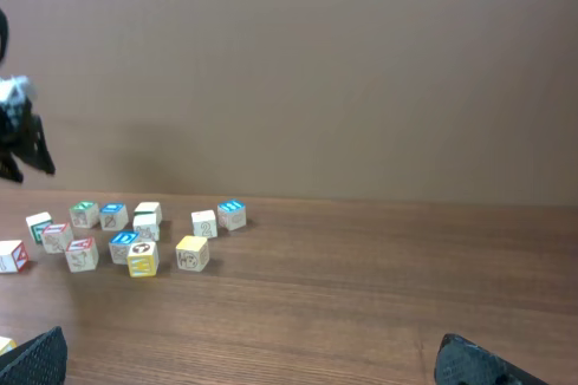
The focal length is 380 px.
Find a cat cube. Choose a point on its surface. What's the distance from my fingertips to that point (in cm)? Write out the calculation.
Where the fingertips would meet: pixel (250, 352), depth ≈ 9.5 cm
Cat cube: pixel (193, 255), depth ≈ 44.8 cm
Forward = object depth - fingertip depth = 44.8 - 9.5 = 35.3 cm
Right of the fingertips ≈ -6.8 cm
Down from the fingertips ≈ 1.7 cm
Distance = √(forward² + right² + down²) = √(35.3² + (-6.8)² + 1.7²) = 36.0 cm
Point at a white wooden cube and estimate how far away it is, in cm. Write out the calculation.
Position in the image: (7, 255)
Opposite edges: (7, 241), (7, 272)
Size in pixels = 272 - 241 = 31 px
Actual size ≈ 3.8 cm
Depth = focal length · actual size / size in pixels = 380 · 3.8 / 31 = 46.6 cm
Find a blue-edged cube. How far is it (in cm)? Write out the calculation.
Position in the image: (119, 242)
Opposite edges: (114, 263), (126, 231)
Size in pixels = √((126 - 114)² + (263 - 231)²) = 34 px
Actual size ≈ 4.0 cm
Depth = focal length · actual size / size in pixels = 380 · 4.0 / 34 = 44.7 cm
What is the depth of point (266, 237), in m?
0.52
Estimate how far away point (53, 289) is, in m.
0.43
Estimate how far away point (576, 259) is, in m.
0.44
